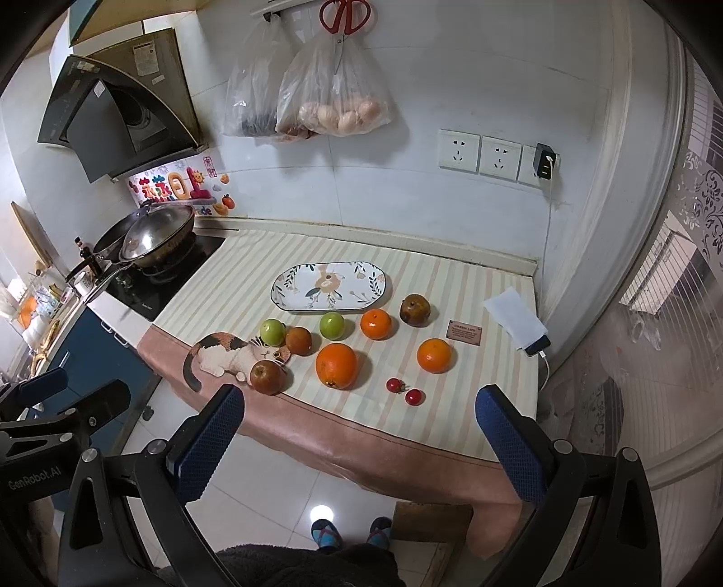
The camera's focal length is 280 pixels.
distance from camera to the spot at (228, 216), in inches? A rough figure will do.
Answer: 37 inches from the camera.
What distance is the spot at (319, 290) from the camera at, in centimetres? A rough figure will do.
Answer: Looks like 67 centimetres.
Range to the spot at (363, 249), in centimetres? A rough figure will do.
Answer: Estimated at 78 centimetres.
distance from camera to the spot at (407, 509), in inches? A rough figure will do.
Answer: 30 inches.
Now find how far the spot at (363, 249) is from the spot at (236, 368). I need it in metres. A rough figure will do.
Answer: approx 0.46 metres
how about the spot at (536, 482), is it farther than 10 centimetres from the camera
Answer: No.
